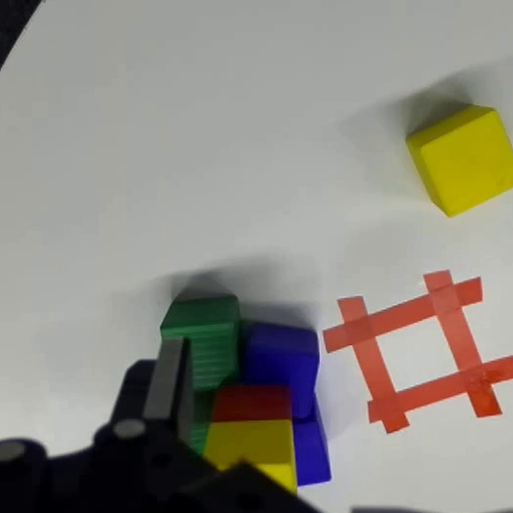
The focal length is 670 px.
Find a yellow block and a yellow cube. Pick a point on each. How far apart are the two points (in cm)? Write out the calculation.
Yellow block: pixel (256, 441), depth ≈ 39.1 cm
Yellow cube: pixel (460, 148), depth ≈ 40.0 cm
Gap in the image plane ≈ 21.2 cm
Depth gap = 40.0 − 39.1 = 0.9 cm
Straight-line distance = √(gap in the image plane² + depth gap²) = √(21.2² + 0.9²) = 21.2 cm
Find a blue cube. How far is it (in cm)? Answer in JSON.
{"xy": [313, 473], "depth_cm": 47.2}
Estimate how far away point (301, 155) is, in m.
0.457
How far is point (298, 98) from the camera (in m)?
0.447
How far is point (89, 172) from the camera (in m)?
0.471
